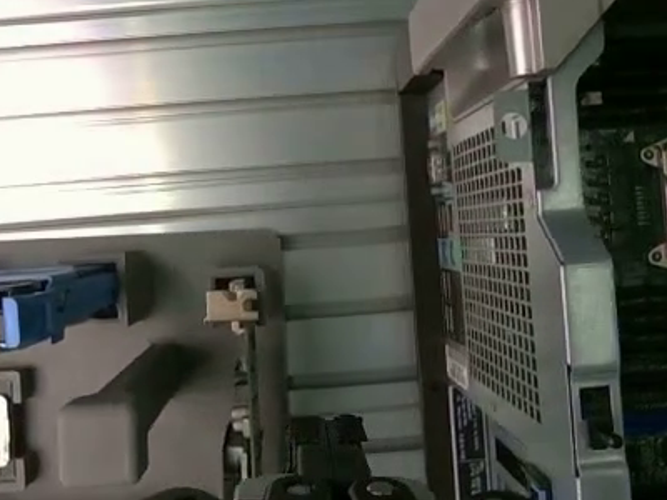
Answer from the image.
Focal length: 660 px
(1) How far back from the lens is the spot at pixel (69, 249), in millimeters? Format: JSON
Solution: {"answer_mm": 356}
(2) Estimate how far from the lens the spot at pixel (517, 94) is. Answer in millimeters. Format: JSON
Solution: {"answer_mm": 227}
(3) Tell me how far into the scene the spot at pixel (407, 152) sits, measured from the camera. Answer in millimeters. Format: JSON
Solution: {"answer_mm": 357}
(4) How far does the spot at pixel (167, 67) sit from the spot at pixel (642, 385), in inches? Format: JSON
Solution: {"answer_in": 12.4}
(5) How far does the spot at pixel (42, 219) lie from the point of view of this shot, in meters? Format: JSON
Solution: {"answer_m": 0.359}
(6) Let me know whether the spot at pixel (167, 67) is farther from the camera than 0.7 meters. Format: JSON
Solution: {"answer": false}
